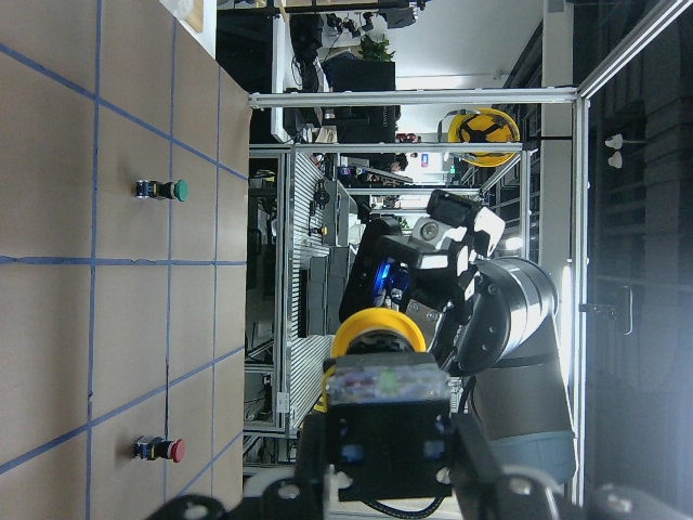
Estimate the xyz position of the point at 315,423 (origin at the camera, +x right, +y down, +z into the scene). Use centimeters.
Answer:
(-1.0, 4.8, 14.9)

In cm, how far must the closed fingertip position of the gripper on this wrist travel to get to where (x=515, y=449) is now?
29.2

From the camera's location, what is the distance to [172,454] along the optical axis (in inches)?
33.79

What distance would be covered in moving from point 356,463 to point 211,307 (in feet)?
3.63

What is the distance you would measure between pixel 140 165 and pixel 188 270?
275mm

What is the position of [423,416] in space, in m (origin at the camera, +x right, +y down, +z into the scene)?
(0.020, 0.042, 0.136)

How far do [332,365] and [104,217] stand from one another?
711mm

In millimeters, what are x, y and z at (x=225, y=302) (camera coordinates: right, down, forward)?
(-319, 105, 1293)

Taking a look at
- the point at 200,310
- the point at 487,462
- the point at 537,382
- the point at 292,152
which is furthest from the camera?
the point at 292,152

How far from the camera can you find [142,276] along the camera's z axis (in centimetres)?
87.8

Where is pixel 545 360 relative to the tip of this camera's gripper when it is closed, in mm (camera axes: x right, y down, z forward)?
(149, 24, 255)

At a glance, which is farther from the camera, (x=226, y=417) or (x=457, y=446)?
(x=226, y=417)

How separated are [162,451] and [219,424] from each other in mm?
404

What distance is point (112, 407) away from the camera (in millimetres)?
792

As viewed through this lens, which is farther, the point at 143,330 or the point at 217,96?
the point at 217,96

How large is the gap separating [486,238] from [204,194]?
974 mm

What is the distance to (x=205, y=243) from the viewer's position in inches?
45.21

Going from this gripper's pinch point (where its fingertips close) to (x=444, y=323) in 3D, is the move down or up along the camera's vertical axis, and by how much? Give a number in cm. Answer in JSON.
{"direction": "up", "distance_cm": 2.5}

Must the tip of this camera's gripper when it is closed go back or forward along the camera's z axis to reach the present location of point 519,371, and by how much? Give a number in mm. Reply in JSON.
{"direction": "forward", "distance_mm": 251}

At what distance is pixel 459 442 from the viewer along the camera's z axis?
137 mm

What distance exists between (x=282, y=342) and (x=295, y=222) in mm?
511

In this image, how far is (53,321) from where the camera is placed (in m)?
0.66

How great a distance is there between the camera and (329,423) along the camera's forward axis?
0.450 ft

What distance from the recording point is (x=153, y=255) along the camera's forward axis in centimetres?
91.6

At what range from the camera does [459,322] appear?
0.27 metres

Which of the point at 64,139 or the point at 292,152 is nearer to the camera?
the point at 64,139

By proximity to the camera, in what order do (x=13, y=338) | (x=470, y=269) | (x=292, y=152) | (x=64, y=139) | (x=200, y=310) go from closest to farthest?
(x=470, y=269), (x=13, y=338), (x=64, y=139), (x=200, y=310), (x=292, y=152)
